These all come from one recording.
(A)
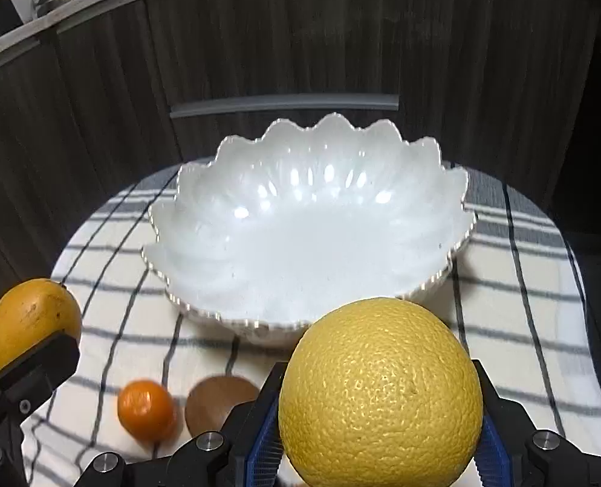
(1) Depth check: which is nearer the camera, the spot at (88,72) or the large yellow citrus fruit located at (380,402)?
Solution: The large yellow citrus fruit located at (380,402)
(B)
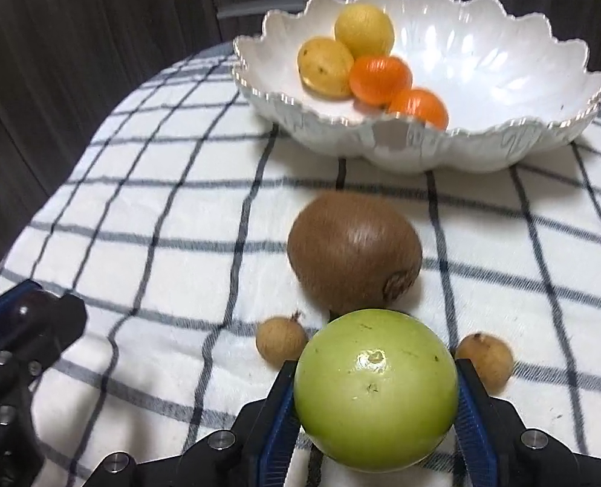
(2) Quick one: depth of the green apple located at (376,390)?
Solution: 8.0 centimetres
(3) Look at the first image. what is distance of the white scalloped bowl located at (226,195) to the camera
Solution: 39.4 centimetres
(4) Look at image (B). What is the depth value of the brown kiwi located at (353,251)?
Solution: 15.0 centimetres
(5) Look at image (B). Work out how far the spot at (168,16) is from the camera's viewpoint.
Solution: 82.3 centimetres
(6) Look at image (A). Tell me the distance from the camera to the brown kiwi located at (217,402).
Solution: 20.3 centimetres
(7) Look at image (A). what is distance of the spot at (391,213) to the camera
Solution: 36.3 centimetres
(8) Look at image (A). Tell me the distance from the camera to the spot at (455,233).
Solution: 27.4 centimetres
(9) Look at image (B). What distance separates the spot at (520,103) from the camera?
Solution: 25.9 centimetres
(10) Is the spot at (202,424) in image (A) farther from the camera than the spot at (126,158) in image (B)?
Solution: No
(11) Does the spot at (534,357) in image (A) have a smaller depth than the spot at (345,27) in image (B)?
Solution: Yes
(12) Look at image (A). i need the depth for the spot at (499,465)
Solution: 5.9 centimetres
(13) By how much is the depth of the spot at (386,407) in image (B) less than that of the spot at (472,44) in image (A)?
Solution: 54.9 centimetres
